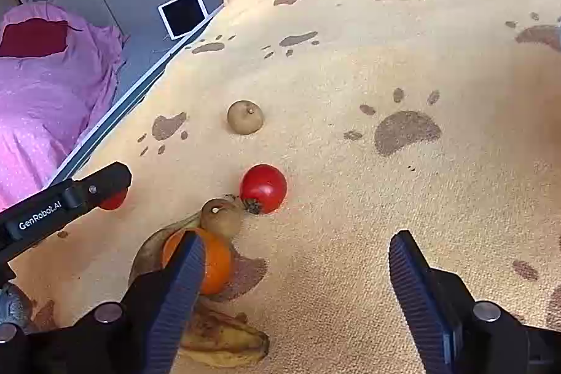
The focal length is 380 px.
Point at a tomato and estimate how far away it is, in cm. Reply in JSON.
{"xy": [263, 188], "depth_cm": 22.1}
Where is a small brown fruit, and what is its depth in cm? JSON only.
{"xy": [222, 218], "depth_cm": 21.3}
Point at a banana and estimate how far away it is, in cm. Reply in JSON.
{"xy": [225, 341], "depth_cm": 15.4}
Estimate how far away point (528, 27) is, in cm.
25.4
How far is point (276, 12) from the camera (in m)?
0.468
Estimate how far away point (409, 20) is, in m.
0.324
